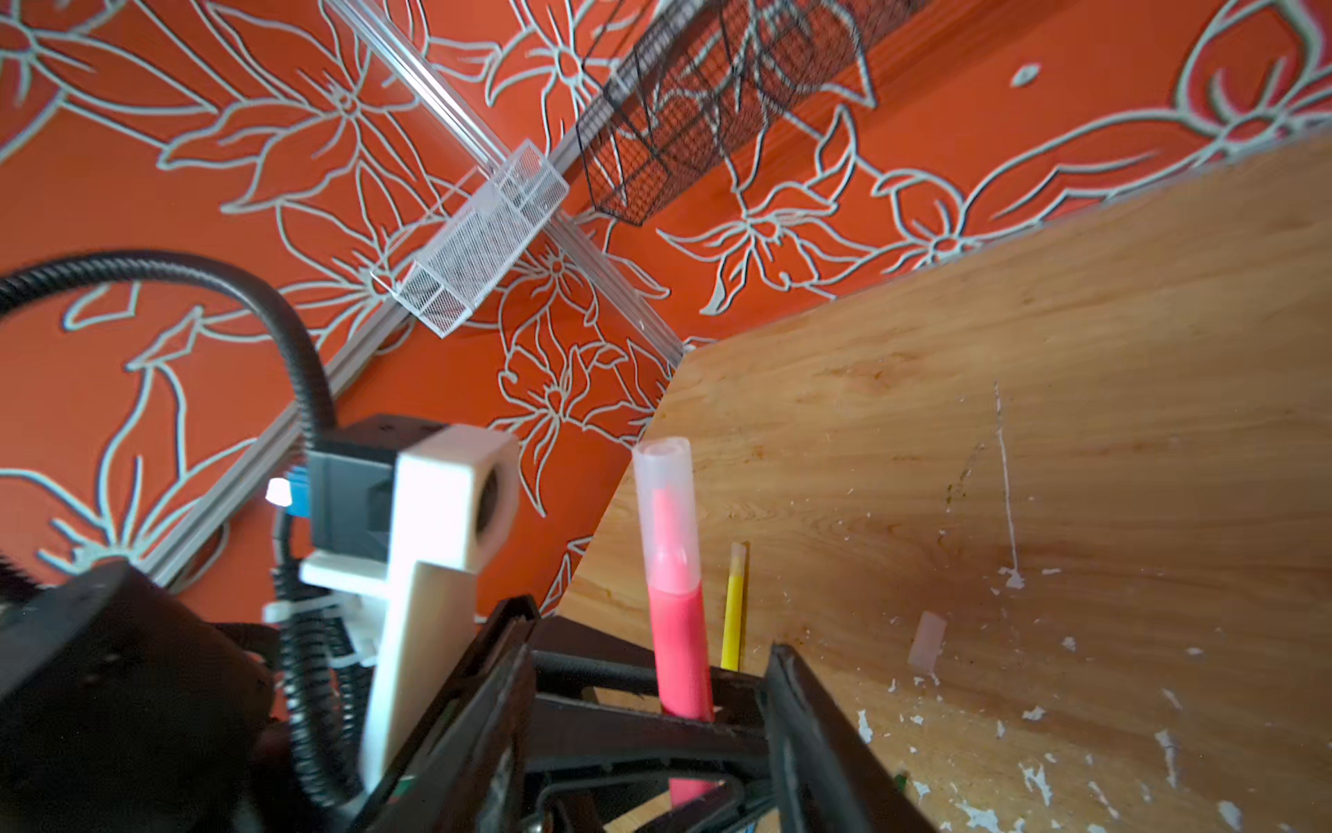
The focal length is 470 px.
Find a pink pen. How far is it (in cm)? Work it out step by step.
Pixel: (663, 464)
Endpoints: (660, 440), (686, 717)
Size in pixels = √((686 - 660)² + (717 - 440)²) = 278 px
True size ≈ 7.2 cm
Depth = focal length · true size / size in pixels = 470 · 7.2 / 278 = 12.2 cm
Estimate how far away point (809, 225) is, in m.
0.64
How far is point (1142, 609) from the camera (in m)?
0.27
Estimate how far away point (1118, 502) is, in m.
0.30
